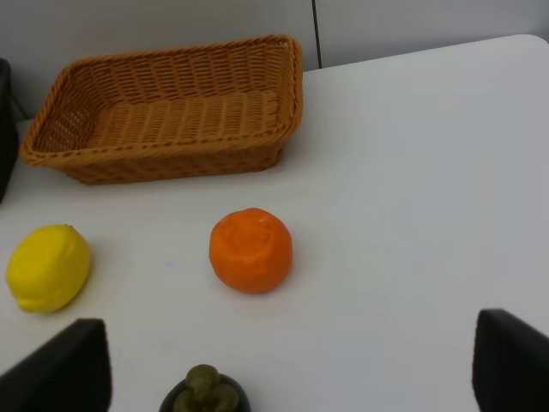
(1) Quick check: width of the orange? Round it.
Solution: 7 cm
(2) how far the orange at pixel (250, 240) from the lemon at pixel (48, 266)
Round it.
Solution: 17 cm
(3) Who's closer to the camera, the lemon or the tan basket?
Solution: The lemon
(4) Need to know how long the tan basket is before moving on. Round it.
Solution: 29 cm
